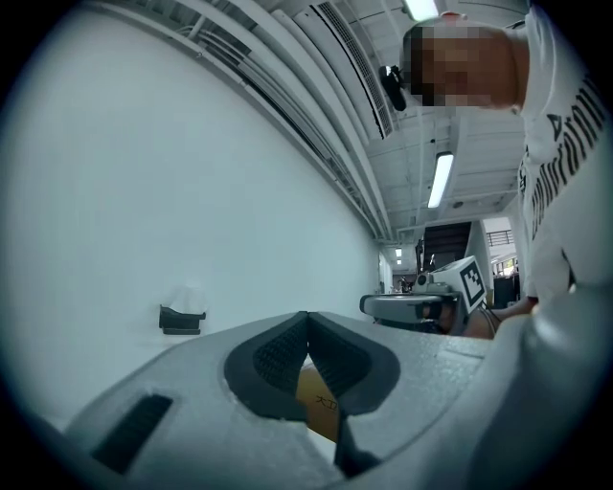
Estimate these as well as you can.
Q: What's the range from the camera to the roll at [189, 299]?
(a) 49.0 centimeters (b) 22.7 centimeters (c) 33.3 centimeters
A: (a)
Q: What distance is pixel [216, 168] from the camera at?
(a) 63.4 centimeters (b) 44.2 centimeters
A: (a)
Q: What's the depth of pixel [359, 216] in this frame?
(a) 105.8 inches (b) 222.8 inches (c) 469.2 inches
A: (a)
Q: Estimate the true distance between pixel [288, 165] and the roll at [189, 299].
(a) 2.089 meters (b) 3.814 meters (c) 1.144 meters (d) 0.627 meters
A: (c)
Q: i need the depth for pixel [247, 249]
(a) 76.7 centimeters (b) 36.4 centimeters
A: (a)
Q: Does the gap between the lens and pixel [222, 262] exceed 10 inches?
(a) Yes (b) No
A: (a)
